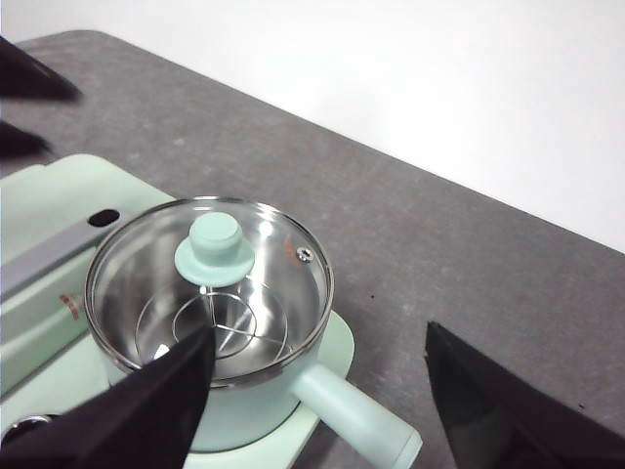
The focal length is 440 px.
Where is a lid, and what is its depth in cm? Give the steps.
Position in the image: (230, 264)
Edge pixels: (91, 266), (328, 312)
Apparent span = √((328 − 91)² + (312 − 266)²) = 241 px
True span ≈ 15.4 cm
Distance = focal length × true span ÷ apparent span = 440 × 15.4 ÷ 241 = 28.1 cm
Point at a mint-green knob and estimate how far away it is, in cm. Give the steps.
Position in the image: (213, 256)
Edge pixels: (197, 284), (237, 221)
Apparent span = √((237 − 197)² + (284 − 221)²) = 75 px
True span ≈ 4.5 cm
Distance = focal length × true span ÷ apparent span = 440 × 4.5 ÷ 75 = 26.4 cm
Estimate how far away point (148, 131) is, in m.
0.667
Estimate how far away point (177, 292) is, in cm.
31.5
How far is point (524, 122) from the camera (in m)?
0.597
